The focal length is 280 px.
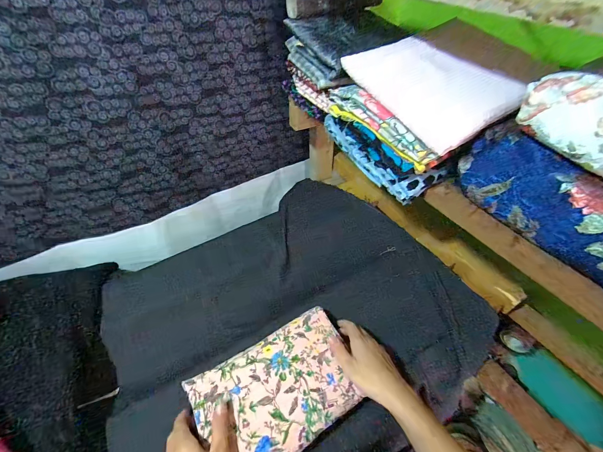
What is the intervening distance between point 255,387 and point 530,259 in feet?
1.243

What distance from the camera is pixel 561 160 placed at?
0.292 meters

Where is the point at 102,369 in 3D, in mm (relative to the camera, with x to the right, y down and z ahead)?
(-314, 226, 442)

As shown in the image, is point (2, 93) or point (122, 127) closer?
point (2, 93)

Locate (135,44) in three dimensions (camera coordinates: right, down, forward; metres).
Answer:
(-0.288, -0.315, 0.486)

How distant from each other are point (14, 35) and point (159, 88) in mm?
198

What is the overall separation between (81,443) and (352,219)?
583 mm

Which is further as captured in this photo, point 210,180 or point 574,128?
point 210,180

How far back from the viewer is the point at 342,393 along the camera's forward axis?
1.237ft

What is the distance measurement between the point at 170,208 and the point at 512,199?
27.36 inches

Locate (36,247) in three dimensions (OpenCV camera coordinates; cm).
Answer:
(-59.1, 4.7, 62.7)

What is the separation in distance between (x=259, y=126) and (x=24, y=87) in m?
0.431

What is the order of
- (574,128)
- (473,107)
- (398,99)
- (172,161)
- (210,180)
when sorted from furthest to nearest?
(210,180), (172,161), (398,99), (473,107), (574,128)

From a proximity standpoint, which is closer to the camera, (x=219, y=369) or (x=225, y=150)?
(x=219, y=369)

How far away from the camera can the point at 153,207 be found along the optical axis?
2.253 feet

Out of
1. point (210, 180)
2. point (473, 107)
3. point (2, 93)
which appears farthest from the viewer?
point (210, 180)

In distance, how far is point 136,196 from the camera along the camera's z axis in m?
0.651

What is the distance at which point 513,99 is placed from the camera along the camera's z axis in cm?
31.7

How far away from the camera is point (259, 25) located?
22.39 inches

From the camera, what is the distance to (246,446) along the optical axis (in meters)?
0.342

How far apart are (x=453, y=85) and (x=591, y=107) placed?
0.150 metres

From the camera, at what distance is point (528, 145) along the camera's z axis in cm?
31.3

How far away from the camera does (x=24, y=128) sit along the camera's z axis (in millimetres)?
478
